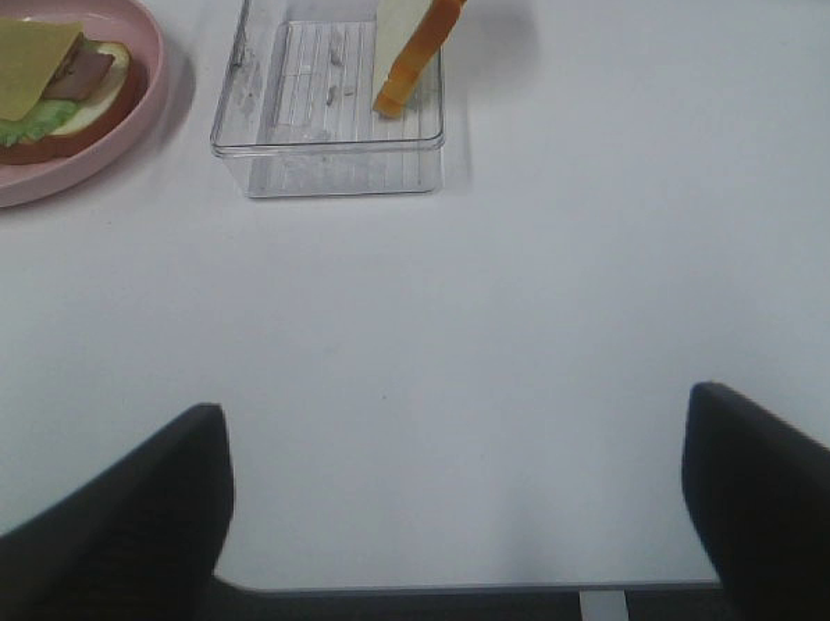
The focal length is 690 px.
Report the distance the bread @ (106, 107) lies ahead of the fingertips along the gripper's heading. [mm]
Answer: 355 mm
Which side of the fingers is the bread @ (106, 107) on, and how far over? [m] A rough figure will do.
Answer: left 0.21 m
